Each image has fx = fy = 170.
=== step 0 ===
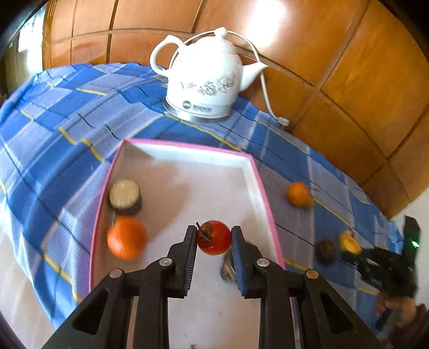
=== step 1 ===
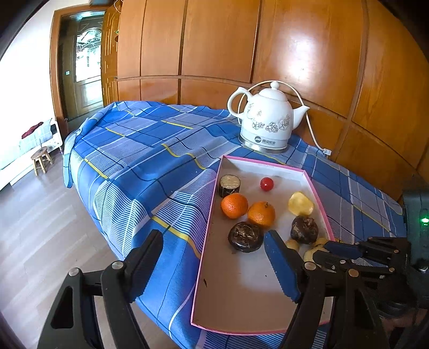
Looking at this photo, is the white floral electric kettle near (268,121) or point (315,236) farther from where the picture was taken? white floral electric kettle near (268,121)
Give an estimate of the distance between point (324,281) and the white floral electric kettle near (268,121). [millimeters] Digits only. 398
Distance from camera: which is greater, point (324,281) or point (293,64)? point (293,64)
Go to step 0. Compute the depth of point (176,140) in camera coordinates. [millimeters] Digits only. 260
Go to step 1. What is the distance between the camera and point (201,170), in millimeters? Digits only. 344
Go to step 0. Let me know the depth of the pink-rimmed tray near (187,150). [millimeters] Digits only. 223
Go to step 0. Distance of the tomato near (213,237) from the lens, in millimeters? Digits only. 110
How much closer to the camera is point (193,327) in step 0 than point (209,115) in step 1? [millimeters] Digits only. 528
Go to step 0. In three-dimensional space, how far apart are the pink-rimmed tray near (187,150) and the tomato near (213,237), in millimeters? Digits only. 146
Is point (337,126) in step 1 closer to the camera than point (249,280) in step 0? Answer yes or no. no
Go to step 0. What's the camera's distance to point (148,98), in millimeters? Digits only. 310
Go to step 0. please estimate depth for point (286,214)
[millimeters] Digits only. 243
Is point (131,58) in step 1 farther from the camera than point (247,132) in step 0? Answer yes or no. yes
